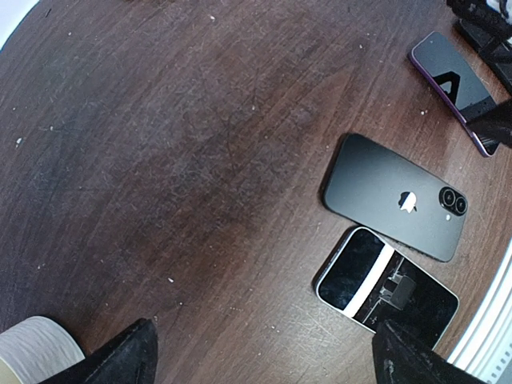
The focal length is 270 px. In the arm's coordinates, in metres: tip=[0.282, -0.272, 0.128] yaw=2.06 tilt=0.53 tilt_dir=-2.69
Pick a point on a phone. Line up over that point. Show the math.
Phone: pixel (369, 282)
Spot straight below the gripper: (262, 280)
Error right in the image: about 0.091 m
Error up in the image: about -0.004 m
Image right, in the arm's axes = (cos(yaw), sin(yaw)) = (cos(2.06), sin(2.06)) = (-0.470, 0.883)
Image up, in the arm's axes = (-sin(yaw), cos(yaw)) = (-0.883, -0.470)
Move = error right * image right + error up * image up = 0.091 * (-0.470, 0.883) + (-0.004) * (-0.883, -0.470) = (-0.039, 0.082) m
Target = tip + move = (0.282, -0.272) + (-0.039, 0.082) = (0.243, -0.190) m
Distance to move = sqrt((-0.039)^2 + 0.082^2) = 0.091 m
Lined up to begin with (within 0.02 m)? 0.091 >= 0.02, so no
